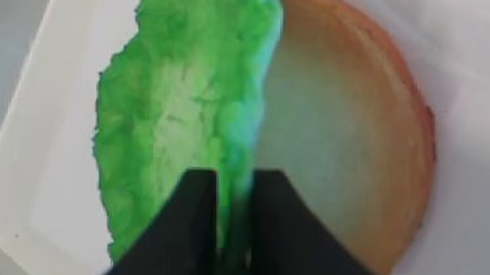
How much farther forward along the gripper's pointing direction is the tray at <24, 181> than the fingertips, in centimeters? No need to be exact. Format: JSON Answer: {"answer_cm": 12}
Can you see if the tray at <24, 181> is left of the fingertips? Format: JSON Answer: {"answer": true}
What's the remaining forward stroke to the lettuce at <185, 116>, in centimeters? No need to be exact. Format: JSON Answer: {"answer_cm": 2}
